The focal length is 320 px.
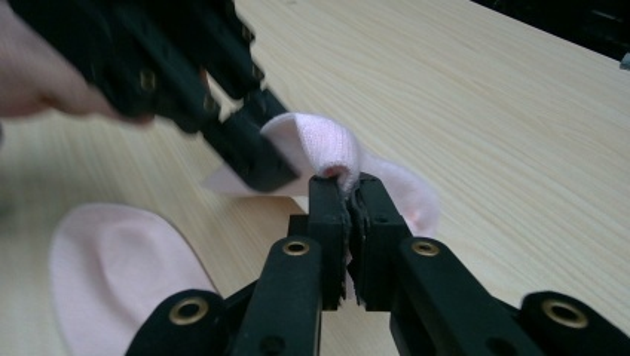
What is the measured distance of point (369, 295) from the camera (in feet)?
0.248

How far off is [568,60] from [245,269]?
1.376 ft

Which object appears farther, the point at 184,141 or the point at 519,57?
the point at 519,57

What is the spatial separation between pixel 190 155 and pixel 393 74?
221mm

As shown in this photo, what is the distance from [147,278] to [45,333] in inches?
2.23

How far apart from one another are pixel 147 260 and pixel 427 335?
19.3 cm

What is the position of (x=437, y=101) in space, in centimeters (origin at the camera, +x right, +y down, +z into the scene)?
(12.1, -7.5, 31.6)

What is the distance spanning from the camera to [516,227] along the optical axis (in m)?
0.227

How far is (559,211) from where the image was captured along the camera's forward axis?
0.773 ft

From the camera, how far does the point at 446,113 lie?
1.001 feet

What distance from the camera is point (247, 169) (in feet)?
0.425

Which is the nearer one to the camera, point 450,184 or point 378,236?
point 378,236

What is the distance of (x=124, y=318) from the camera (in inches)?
7.25

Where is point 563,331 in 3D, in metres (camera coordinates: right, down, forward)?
(0.040, 0.024, 0.051)

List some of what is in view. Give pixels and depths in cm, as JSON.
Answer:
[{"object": "held sock", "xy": [330, 150], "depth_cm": 10.0}]

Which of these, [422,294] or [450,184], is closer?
[422,294]

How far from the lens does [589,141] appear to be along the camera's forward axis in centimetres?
28.3

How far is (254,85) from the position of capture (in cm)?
14.7
